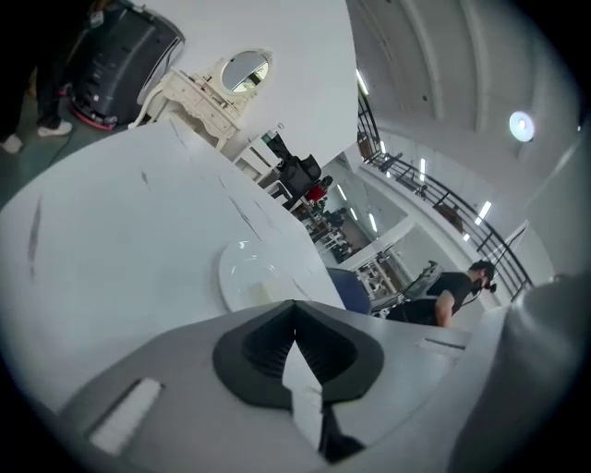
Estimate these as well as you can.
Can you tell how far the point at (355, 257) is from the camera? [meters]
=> 2.926 meters
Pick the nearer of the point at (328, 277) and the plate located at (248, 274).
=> The plate located at (248, 274)
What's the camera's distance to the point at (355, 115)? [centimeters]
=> 160.9 centimeters
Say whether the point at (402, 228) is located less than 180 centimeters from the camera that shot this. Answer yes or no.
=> No
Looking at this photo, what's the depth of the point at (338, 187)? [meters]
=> 5.183 meters
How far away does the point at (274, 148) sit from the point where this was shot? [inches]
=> 50.5 inches
